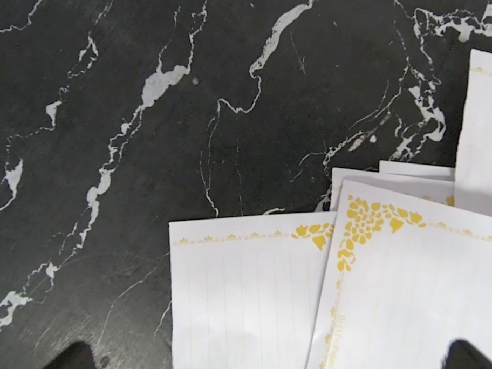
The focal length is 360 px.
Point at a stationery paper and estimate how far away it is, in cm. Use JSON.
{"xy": [247, 266], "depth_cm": 17.9}
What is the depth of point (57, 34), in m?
0.179
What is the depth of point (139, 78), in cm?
18.1
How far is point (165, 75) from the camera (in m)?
0.183
